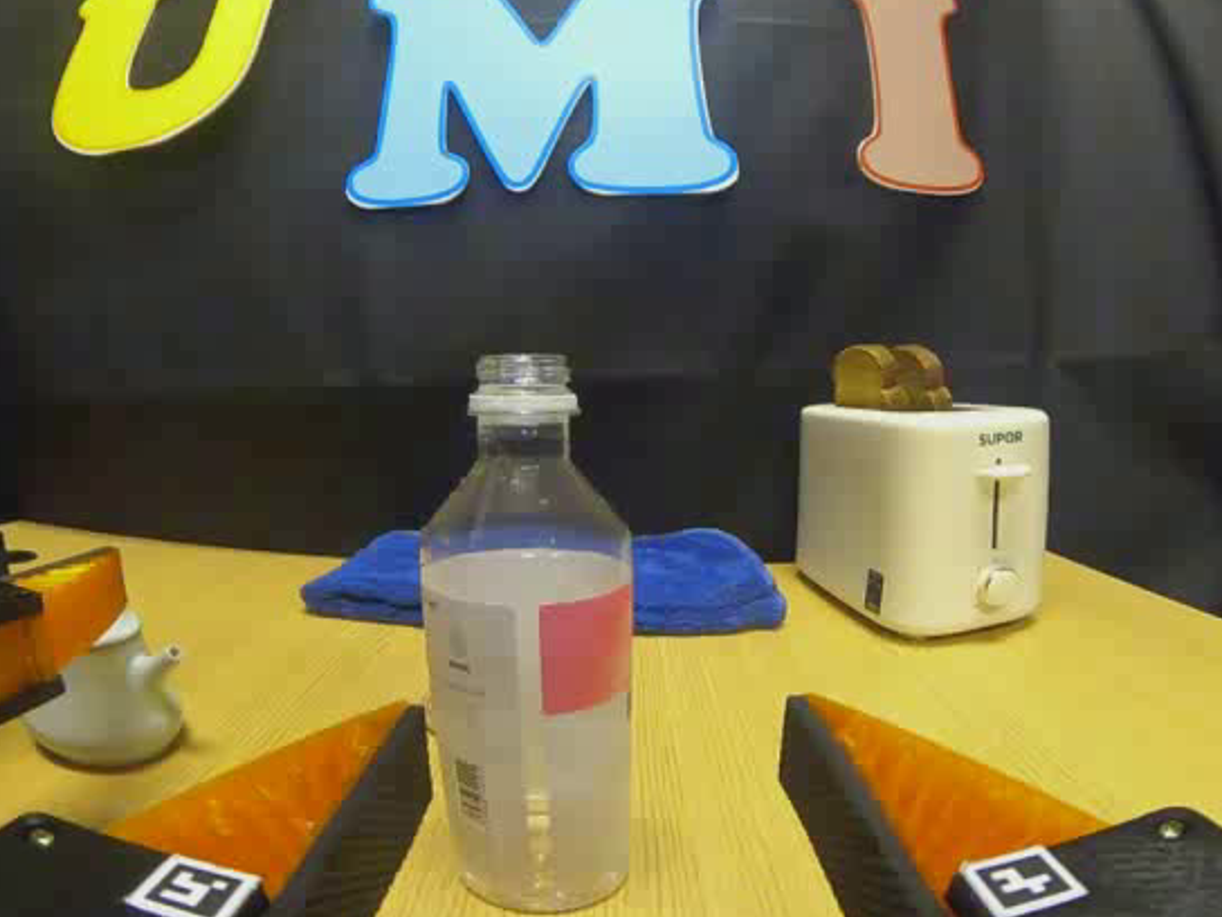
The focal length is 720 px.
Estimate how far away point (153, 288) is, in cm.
59.4
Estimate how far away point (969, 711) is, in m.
0.30
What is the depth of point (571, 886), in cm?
17.6
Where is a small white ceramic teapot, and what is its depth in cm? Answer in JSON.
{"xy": [108, 727], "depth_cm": 22.3}
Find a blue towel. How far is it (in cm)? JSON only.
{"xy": [708, 592], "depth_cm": 49.5}
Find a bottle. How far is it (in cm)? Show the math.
Position in the image: (529, 540)
Endpoints: (425, 632), (630, 632)
Apparent size = 630 − 425 = 205 px
True size ≈ 5.2 cm
Depth = focal length × true size ÷ apparent size = 720 × 5.2 ÷ 205 = 18.3 cm
